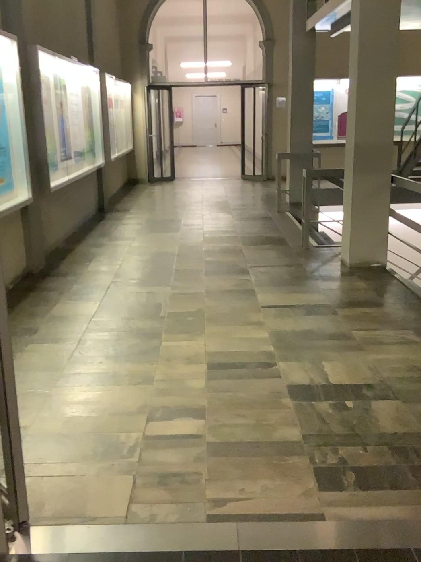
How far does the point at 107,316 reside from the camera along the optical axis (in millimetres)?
4894

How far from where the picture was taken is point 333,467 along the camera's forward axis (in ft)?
9.08

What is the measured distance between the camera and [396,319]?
4746 millimetres

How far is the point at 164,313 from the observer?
4941mm

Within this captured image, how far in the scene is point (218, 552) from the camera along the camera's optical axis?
2.23 m

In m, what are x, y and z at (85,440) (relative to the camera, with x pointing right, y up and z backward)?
(-0.59, -0.76, -3.03)

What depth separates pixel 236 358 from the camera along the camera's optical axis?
4.03 metres

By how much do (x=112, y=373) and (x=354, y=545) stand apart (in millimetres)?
1943

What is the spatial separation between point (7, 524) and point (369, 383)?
2125mm

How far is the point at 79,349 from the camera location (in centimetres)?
423

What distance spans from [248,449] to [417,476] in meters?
0.74

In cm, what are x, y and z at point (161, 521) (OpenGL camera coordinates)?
(-19, -91, -241)

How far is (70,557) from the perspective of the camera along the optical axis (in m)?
2.20

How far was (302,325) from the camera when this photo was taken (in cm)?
464

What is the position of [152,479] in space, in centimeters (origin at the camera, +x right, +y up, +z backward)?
(-25, -84, -270)
